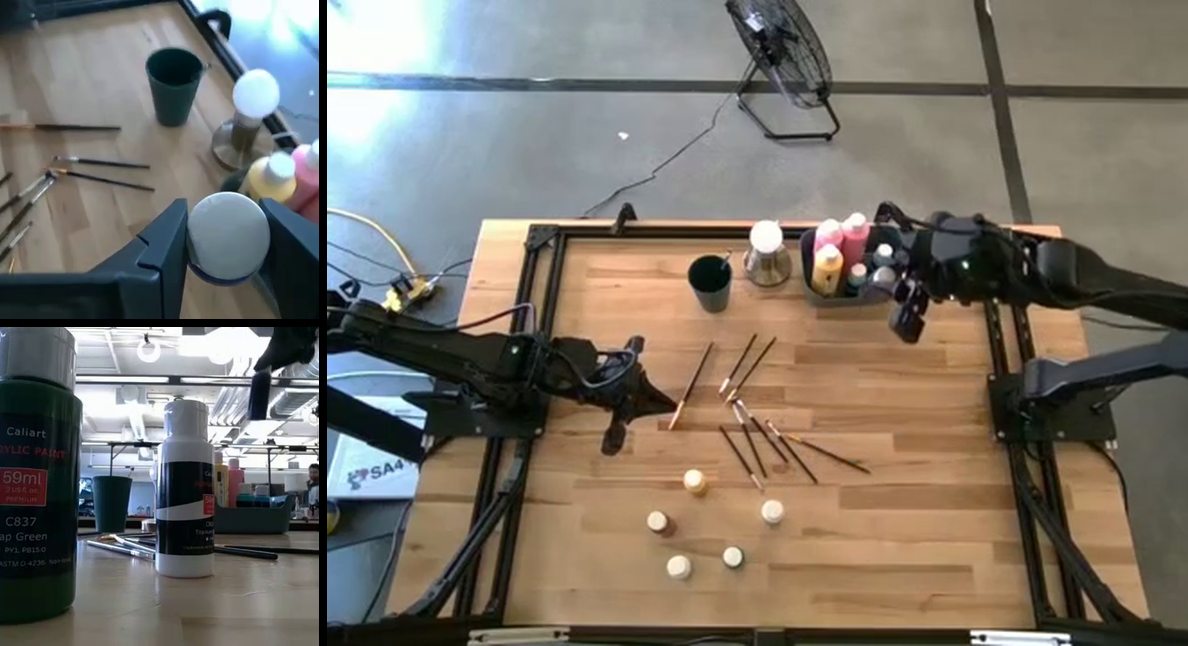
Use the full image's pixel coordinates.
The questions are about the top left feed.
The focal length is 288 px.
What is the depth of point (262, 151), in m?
0.45
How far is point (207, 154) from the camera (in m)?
0.46
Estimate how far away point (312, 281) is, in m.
0.06
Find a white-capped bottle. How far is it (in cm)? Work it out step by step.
Location: (227, 232)
Endpoints: (228, 191), (228, 285)
Size in the image = 285 - 191 = 94 px
Real size ≈ 2.9 cm
Depth = focal length × real size / size in the image = 288 × 2.9 / 94 = 8.9 cm
